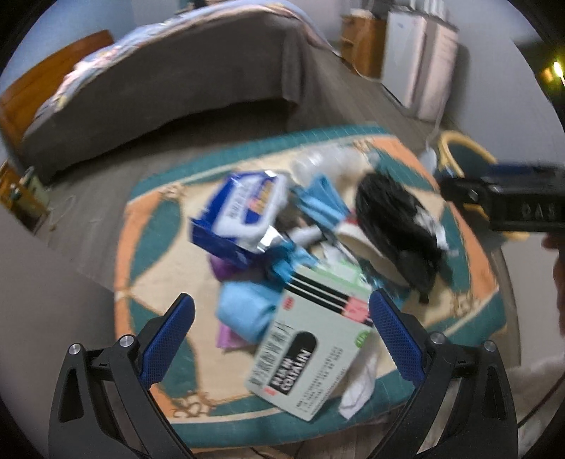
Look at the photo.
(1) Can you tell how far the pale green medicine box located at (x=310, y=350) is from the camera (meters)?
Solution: 0.143 m
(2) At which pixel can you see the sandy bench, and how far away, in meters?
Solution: sandy bench not found
